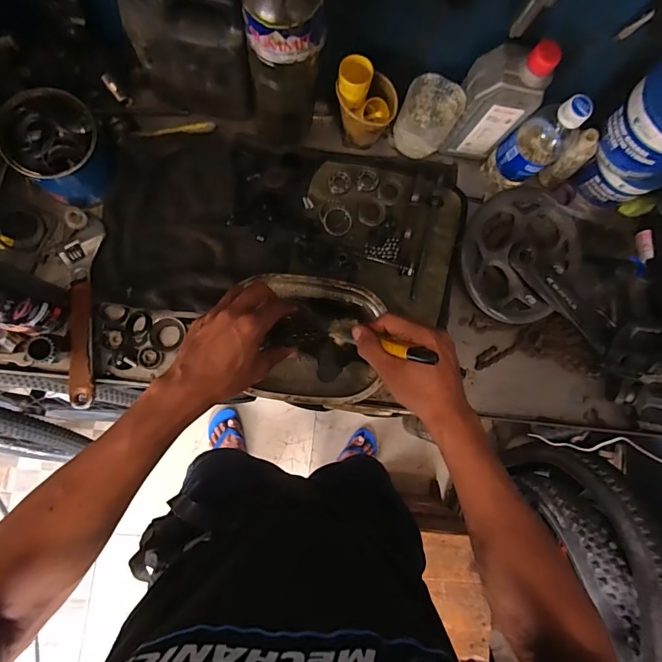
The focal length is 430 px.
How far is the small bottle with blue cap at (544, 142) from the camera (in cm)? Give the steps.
Endpoints: (491, 181), (591, 99)
Actual size ≈ 16.5 cm
Size in pixels = √((591 - 491)² + (181 - 99)²) = 129 px
Depth = focal length · actual size / size in pixels = 430 · 16.5 / 129 = 55.0 cm
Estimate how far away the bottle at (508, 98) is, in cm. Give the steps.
Endpoints: (440, 151), (559, 46)
Actual size ≈ 19.7 cm
Size in pixels = √((559 - 440)² + (151 - 46)²) = 159 px
Depth = focal length · actual size / size in pixels = 430 · 19.7 / 159 = 53.3 cm
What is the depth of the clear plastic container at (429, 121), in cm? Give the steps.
Endpoints: (446, 78), (406, 157)
Actual size ≈ 11.6 cm
Size in pixels = √((446 - 406)² + (157 - 78)²) = 89 px
Depth = focal length · actual size / size in pixels = 430 · 11.6 / 89 = 56.0 cm
